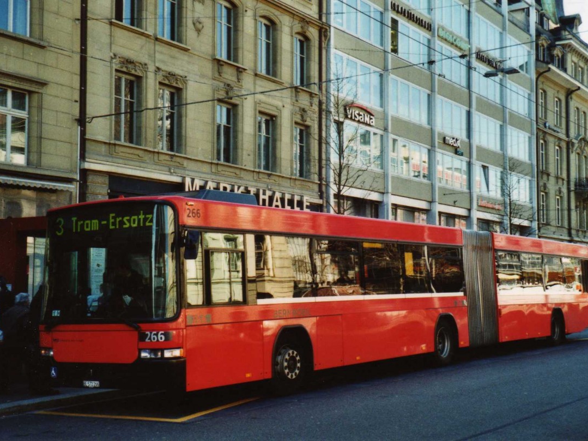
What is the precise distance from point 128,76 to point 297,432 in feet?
49.1

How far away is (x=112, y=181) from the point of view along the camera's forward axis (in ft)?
69.2

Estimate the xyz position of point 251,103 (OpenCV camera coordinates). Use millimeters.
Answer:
(-1361, -3735, 25947)

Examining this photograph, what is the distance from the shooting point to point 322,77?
29393 millimetres

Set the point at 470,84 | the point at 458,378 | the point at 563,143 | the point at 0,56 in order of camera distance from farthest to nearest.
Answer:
the point at 563,143 → the point at 470,84 → the point at 0,56 → the point at 458,378

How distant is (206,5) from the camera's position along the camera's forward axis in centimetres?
2436

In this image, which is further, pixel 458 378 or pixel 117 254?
pixel 458 378

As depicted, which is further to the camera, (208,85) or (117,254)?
(208,85)

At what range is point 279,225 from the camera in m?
12.5

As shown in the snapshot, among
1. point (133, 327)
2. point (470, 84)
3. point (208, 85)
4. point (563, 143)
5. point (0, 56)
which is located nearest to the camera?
point (133, 327)

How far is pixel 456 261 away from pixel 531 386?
210 inches

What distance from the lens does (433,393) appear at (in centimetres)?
1212

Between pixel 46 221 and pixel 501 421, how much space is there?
338 inches

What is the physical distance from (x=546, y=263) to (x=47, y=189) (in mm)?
13074

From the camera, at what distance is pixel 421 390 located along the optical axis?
41.6 feet

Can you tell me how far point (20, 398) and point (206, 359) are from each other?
2.95 metres

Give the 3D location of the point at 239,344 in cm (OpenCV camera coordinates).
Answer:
(-77, 175, 1140)

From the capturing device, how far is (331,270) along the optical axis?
44.3ft

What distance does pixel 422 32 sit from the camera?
36.4 metres

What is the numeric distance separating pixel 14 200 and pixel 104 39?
5.14 m

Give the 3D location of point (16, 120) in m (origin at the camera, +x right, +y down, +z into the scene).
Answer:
(-6.39, -2.30, 18.74)

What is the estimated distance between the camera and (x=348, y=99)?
99.4ft

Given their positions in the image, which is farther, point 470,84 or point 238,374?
point 470,84
